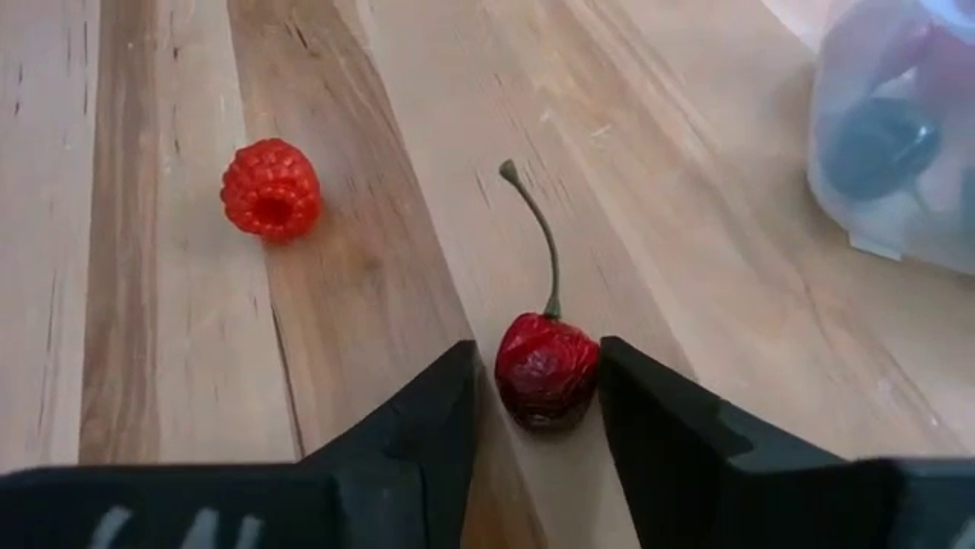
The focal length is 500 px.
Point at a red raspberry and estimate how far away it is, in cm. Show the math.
Location: (268, 192)
Edge pixels: (271, 139), (271, 240)
Size in the image = 240 - 139 = 101 px
Actual size ≈ 2.5 cm
Distance from the camera = focal length × actual size / size in the image = 500 × 2.5 / 101 = 12.4 cm
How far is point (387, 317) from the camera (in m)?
0.118
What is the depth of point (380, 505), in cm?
4.4
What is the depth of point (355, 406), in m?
0.108
